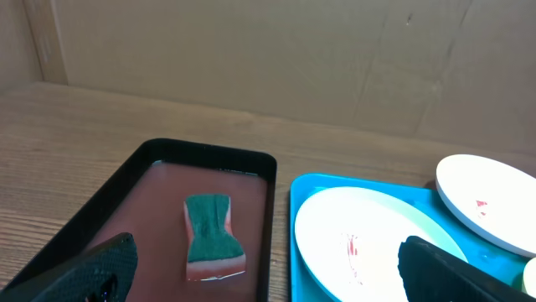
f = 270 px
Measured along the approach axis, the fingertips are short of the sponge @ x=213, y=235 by 0.136 meters.
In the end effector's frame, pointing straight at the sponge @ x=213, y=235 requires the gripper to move down.
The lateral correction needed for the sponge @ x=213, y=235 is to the left.
